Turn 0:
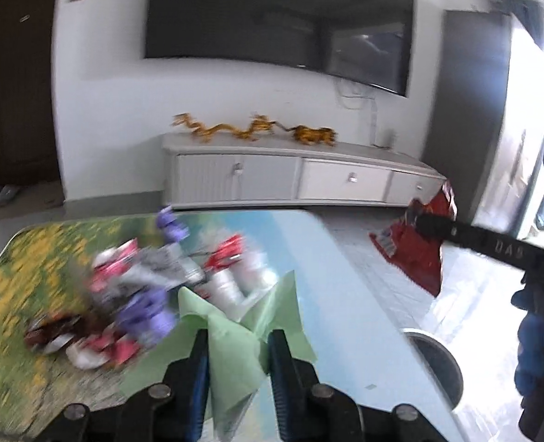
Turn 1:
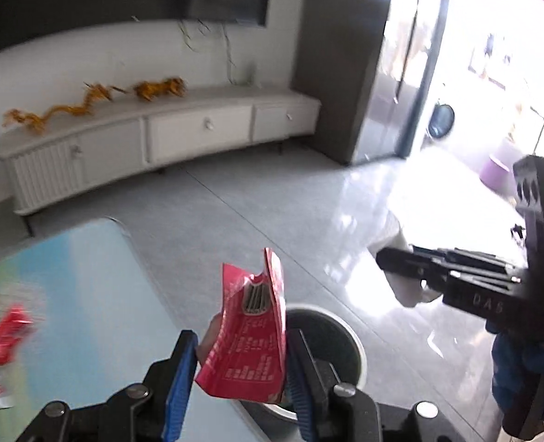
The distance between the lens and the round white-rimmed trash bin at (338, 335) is 54.7 centimeters.
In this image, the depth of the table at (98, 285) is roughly 28.7 centimeters.
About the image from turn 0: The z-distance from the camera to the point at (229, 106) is 138.3 centimeters.
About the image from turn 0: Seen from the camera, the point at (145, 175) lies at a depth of 141.1 centimeters.
